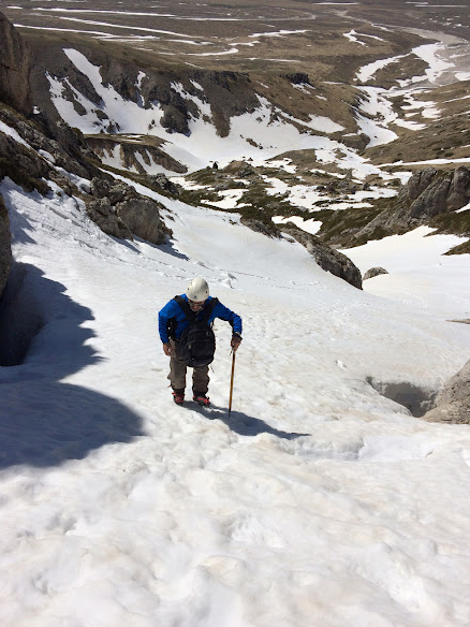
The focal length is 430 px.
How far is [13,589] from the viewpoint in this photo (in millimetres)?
3621

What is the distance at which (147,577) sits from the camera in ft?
13.1

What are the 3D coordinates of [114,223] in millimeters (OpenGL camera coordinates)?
(-7746, 5756, -27300)

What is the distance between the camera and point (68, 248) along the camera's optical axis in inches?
817

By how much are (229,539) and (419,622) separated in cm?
196

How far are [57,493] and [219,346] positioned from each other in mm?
9166

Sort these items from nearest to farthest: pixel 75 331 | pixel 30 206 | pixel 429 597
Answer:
1. pixel 429 597
2. pixel 75 331
3. pixel 30 206

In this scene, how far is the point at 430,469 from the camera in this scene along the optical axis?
6.96 metres

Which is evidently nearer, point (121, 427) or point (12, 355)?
point (121, 427)

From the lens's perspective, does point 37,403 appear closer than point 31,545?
No

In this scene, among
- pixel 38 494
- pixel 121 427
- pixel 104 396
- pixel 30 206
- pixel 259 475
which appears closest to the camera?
pixel 38 494

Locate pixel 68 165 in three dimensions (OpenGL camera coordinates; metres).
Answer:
(-13.02, 11.52, -33.13)

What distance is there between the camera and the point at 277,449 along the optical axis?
7.70m

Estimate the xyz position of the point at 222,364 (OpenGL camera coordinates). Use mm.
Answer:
(-360, -1490, -12510)

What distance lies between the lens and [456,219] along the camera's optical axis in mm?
64224

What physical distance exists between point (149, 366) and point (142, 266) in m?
13.5

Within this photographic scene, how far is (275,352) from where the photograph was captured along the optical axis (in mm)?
14748

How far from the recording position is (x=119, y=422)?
802 cm

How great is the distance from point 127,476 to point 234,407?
420 cm

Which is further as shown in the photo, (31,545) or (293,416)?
(293,416)

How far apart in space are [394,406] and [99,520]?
10.2 m

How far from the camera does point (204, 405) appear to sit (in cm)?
946

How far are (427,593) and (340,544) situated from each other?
94 centimetres
